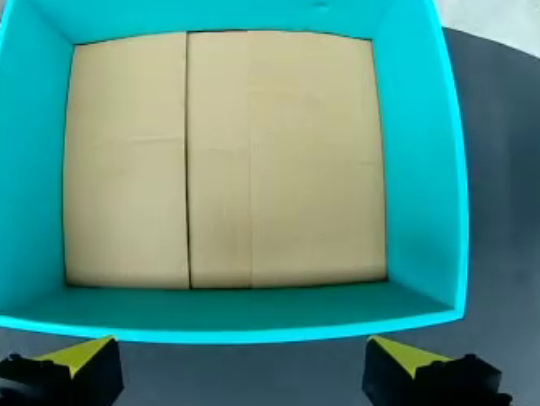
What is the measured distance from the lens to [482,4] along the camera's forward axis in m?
0.905

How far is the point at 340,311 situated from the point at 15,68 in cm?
34.8

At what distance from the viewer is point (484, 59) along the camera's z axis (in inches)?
15.03

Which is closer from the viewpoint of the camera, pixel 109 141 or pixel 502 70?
pixel 109 141

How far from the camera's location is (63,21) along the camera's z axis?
27.7 cm

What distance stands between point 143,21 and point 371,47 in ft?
0.850

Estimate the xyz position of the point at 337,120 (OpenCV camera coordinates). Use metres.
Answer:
(0.073, -0.088, 0.355)

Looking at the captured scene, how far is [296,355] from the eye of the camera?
345mm

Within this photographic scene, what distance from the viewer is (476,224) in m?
0.369

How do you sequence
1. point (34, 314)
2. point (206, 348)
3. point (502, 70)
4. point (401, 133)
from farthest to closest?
point (502, 70) → point (206, 348) → point (401, 133) → point (34, 314)

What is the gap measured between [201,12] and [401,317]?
331mm

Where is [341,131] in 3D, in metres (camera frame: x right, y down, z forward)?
(0.077, -0.076, 0.355)

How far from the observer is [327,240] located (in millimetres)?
349

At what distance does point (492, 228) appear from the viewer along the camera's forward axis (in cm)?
37.1

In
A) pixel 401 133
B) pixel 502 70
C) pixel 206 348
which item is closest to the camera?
pixel 401 133

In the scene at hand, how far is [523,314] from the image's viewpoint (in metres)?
0.373

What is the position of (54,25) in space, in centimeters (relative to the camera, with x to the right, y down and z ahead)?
(-22.7, -19.5, 27.7)

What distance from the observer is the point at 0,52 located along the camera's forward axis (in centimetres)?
19.9

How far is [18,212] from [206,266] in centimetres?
19.2

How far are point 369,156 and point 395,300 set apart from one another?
16.0 cm

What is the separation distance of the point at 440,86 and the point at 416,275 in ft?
0.542

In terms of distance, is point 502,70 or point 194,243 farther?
point 502,70

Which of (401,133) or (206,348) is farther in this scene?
(206,348)
